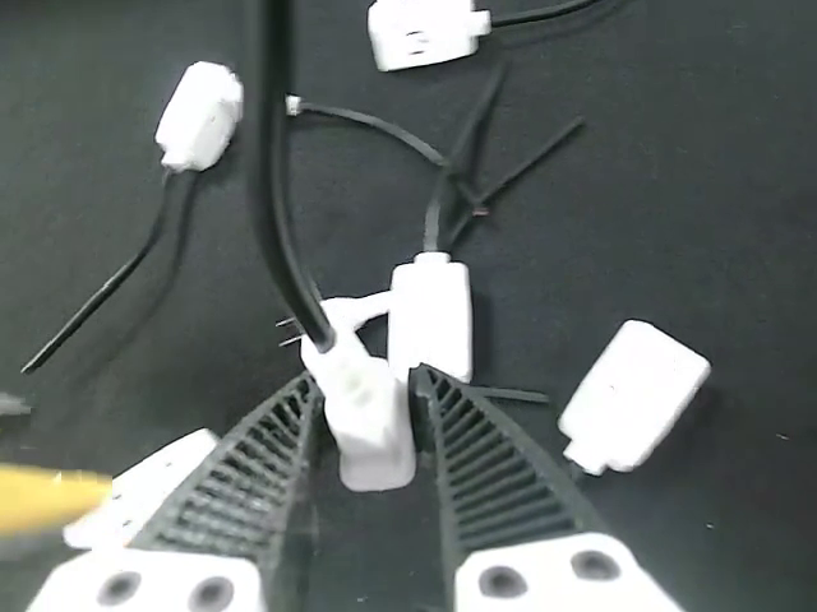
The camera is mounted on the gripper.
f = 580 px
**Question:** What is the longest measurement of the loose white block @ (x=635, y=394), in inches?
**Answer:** That's around 2.2 inches.

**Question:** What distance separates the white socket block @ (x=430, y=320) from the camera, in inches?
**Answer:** The white socket block @ (x=430, y=320) sits about 9.0 inches away.

